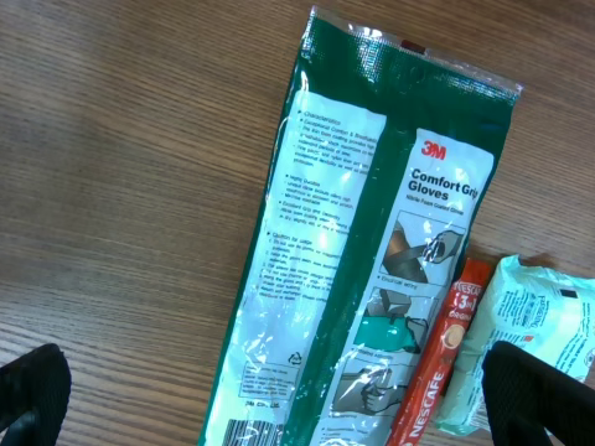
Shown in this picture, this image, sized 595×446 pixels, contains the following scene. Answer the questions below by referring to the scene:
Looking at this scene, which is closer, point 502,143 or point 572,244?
point 502,143

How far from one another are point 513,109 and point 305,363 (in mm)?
205

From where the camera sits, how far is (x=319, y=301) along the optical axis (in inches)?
9.42

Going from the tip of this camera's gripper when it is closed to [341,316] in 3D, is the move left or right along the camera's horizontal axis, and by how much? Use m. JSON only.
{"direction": "right", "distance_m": 0.031}

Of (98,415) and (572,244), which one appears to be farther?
(572,244)

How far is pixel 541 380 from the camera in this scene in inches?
2.92

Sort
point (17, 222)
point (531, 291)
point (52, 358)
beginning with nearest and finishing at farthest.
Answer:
point (52, 358)
point (17, 222)
point (531, 291)

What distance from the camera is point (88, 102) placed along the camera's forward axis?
0.213 meters

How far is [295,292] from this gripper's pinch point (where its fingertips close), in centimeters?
14.1

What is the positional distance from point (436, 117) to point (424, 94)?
0.58 inches

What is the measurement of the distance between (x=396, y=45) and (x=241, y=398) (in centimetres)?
22.5

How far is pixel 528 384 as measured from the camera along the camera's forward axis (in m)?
0.076

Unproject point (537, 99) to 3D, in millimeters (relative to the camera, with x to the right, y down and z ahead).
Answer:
(151, -78, 259)

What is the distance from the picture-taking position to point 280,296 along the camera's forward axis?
0.235 metres

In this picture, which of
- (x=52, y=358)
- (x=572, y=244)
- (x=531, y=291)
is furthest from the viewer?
(x=572, y=244)

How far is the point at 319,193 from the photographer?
228 millimetres

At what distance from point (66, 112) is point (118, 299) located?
10.9cm

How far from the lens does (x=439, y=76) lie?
0.235 m

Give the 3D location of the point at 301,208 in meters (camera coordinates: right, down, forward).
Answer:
(0.002, -0.008, 0.228)

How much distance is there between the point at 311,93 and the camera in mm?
219

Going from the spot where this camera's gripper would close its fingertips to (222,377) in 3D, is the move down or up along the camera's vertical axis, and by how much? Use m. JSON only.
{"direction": "down", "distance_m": 0.058}

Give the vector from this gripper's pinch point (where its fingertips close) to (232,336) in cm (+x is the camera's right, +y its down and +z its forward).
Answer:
(-3.3, 3.3, 14.0)

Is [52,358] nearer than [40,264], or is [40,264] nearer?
[52,358]

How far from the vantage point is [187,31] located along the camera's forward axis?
0.709 ft

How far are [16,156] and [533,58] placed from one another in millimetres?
309

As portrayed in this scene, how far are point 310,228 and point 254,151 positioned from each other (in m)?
0.055

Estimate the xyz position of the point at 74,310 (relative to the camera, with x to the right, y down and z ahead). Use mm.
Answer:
(-131, 52, 230)
